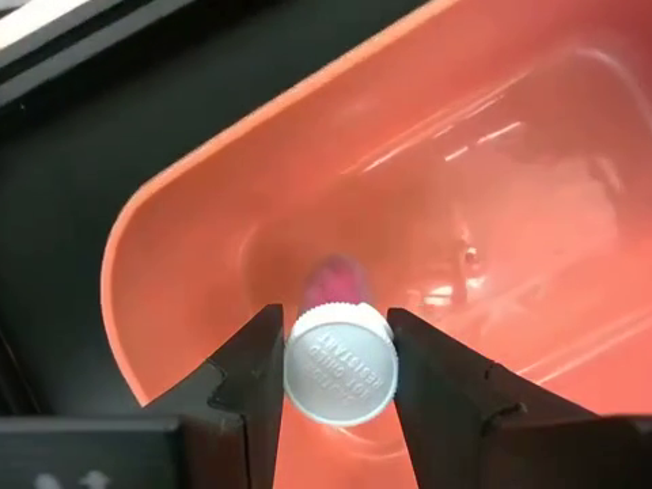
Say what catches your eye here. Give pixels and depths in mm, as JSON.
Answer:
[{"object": "white-capped pill bottle", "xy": [337, 370], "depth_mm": 92}]

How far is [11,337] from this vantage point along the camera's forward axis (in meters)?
0.187

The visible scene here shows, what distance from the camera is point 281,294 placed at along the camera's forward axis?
7.11 inches

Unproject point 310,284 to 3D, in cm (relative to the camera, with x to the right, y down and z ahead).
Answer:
(-0.7, 1.6, 17.7)

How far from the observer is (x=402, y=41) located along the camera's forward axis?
0.331 ft

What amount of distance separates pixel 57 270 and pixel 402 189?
0.151m

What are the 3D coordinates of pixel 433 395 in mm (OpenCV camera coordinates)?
(19, 27, 78)

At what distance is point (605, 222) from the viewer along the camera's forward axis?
0.177m

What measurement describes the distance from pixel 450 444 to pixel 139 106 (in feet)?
0.560

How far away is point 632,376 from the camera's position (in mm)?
170

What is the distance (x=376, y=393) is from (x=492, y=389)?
1.23 inches

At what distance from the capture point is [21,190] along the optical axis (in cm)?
18.3

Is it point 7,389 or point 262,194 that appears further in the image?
point 7,389

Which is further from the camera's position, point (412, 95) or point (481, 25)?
point (412, 95)

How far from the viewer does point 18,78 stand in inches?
6.49

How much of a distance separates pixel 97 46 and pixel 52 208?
71 millimetres

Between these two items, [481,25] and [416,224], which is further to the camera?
[416,224]

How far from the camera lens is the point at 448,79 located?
0.494 feet
